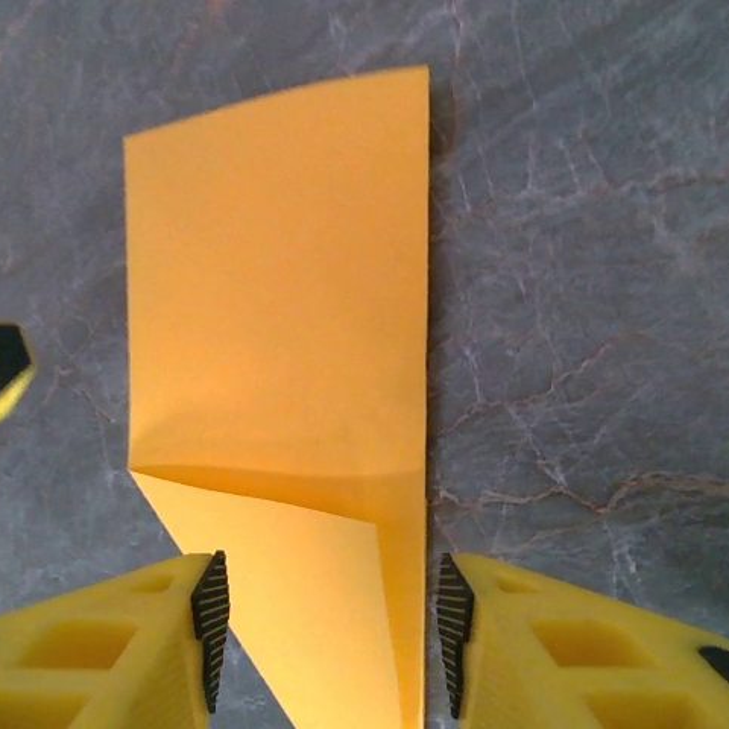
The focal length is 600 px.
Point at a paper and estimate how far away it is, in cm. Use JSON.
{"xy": [277, 208], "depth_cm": 14.5}
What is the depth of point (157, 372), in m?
0.169
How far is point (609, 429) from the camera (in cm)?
11.1
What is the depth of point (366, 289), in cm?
13.7
